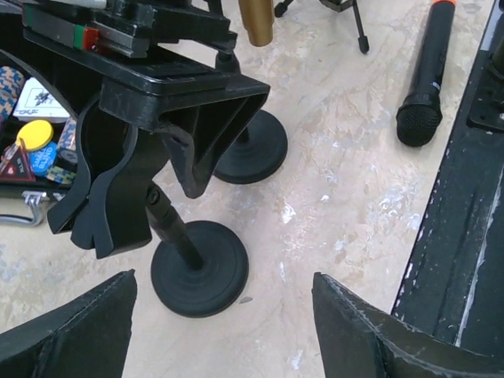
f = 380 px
fingertips to the black microphone near 420,115 under 8 inches? True or false? False.
In image terms, is the gold microphone near 258,27 left of the end effector? True or false? False.
How far in front of the end effector tip, along its axis, is the gold microphone near 258,27 in inches? A rough figure will do. 12
